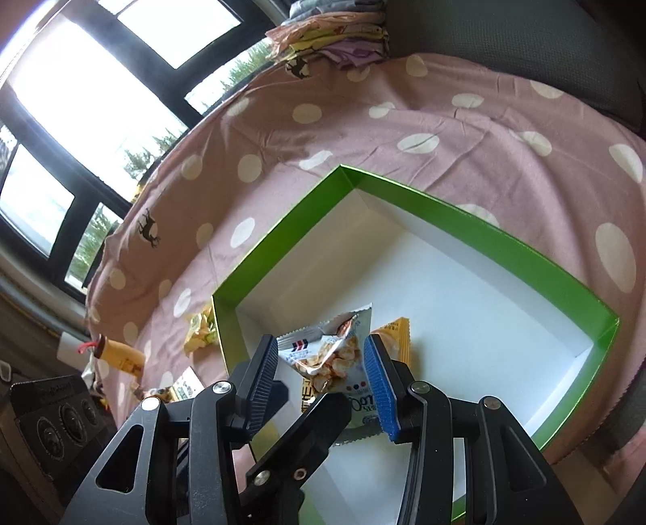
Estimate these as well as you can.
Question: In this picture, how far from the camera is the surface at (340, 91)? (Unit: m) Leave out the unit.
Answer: 0.491

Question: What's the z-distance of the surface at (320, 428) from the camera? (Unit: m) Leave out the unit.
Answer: 0.085

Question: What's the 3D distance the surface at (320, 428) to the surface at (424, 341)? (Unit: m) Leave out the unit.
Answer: 0.121

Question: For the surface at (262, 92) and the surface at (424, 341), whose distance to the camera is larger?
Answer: surface at (262, 92)

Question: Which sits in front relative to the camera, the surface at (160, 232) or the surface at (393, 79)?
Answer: surface at (393, 79)

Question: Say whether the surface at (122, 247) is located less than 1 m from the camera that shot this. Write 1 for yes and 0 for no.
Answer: 1

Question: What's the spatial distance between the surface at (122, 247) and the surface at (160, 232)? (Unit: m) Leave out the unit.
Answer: 0.150

